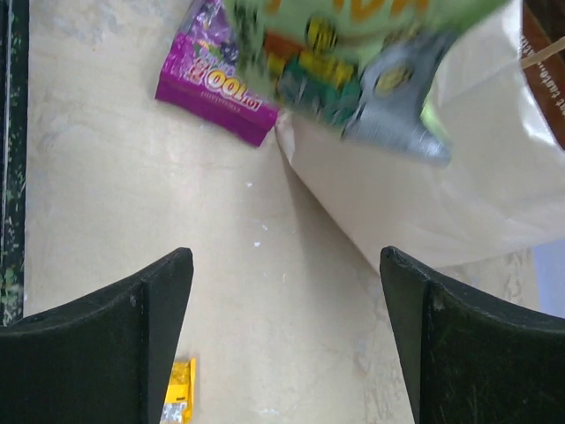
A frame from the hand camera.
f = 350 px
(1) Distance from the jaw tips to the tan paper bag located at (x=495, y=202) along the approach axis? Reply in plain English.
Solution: The axial distance from the jaws to the tan paper bag is 2.3 in.
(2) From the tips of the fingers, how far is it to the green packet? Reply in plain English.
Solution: From the end effector fingertips to the green packet it is 3.3 in.
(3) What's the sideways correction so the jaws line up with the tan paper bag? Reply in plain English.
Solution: The horizontal offset in the image from the tool tip to the tan paper bag is 5.1 in right.
